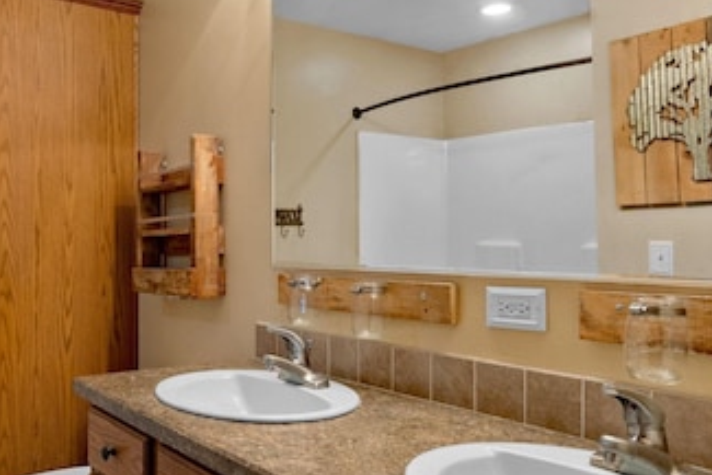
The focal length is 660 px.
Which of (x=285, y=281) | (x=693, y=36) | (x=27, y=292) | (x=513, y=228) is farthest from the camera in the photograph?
(x=27, y=292)

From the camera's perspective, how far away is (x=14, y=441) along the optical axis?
214 cm

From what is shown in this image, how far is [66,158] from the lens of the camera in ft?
7.72

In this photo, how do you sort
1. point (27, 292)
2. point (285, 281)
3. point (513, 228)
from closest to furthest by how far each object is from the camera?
1. point (513, 228)
2. point (285, 281)
3. point (27, 292)

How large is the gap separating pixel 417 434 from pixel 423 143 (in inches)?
26.3

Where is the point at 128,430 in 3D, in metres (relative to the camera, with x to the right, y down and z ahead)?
(-0.50, 0.42, 1.35)

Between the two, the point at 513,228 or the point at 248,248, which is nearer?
the point at 513,228

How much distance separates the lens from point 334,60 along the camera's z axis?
5.82ft

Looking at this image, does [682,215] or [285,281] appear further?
[285,281]

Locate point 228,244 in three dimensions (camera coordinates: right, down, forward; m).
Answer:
(-0.42, 0.02, 2.11)

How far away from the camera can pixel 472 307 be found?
4.80 ft

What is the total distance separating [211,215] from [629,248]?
125cm

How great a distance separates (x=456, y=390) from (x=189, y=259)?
3.61 feet

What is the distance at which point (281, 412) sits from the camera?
1581mm

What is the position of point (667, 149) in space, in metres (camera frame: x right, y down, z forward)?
(0.50, -0.14, 1.23)

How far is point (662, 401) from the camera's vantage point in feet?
3.79

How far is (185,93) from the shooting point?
2.33 m

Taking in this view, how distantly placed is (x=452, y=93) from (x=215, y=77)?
0.97m

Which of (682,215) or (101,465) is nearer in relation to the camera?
(682,215)

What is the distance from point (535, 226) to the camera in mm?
1384

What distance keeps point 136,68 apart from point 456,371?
1.85 meters

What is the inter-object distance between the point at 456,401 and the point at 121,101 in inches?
71.4

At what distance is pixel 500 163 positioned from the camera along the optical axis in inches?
56.8
